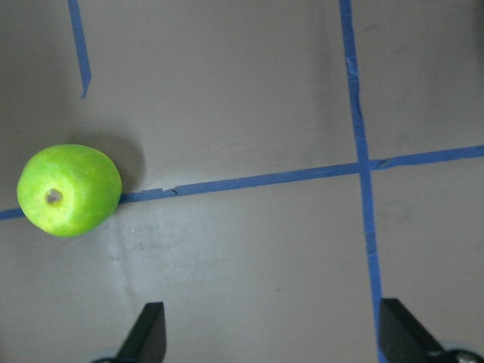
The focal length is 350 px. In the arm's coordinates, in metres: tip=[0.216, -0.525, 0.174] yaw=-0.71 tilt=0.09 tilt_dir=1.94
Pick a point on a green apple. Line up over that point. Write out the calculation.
Green apple: pixel (69, 183)
Going straight down, the gripper lands at: (271, 228)
Error right in the image ≈ -0.159 m
Error up in the image ≈ 0.051 m
Image right, in the arm's axes = (cos(yaw), sin(yaw)) = (cos(-0.71), sin(-0.71)) = (0.758, -0.652)
Image up, in the arm's axes = (-sin(yaw), cos(yaw)) = (0.652, 0.758)
Move = error right × image right + error up × image up = -0.159 × (0.758, -0.652) + 0.051 × (0.652, 0.758) = (-0.087, 0.142) m
New position = tip + move = (0.216, -0.525) + (-0.087, 0.142) = (0.129, -0.383) m
Length of the move = √((-0.087)² + 0.142²) = 0.167 m
Lined up to begin with (within 0.02 m)? 0.167 ≥ 0.02, so no
